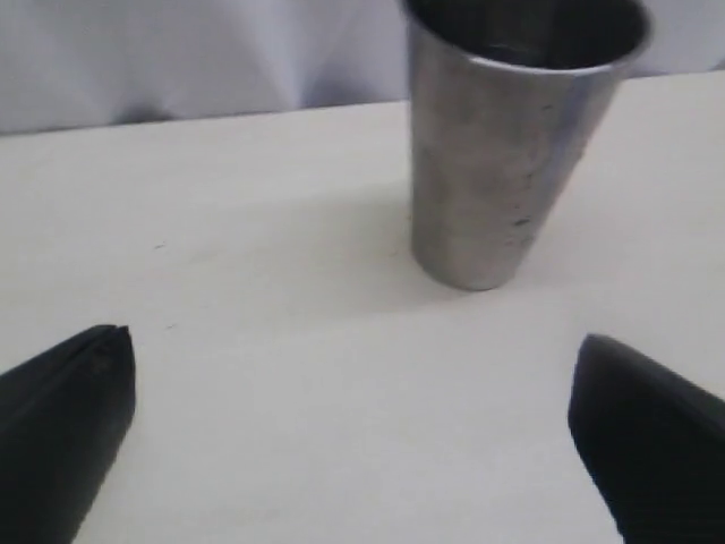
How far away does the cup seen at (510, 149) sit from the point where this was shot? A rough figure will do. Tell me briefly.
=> Close to 21 cm.
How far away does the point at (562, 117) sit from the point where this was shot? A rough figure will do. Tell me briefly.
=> Close to 19 cm.
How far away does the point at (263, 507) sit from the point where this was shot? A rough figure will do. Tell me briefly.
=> Close to 23 cm.
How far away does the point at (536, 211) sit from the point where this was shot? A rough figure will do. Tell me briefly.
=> Close to 24 cm.
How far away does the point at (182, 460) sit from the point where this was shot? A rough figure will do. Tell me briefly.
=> Close to 24 cm.
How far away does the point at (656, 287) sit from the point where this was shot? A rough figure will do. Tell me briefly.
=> Close to 30 cm.
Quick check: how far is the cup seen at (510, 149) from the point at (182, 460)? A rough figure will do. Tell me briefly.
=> That's roughly 19 cm.
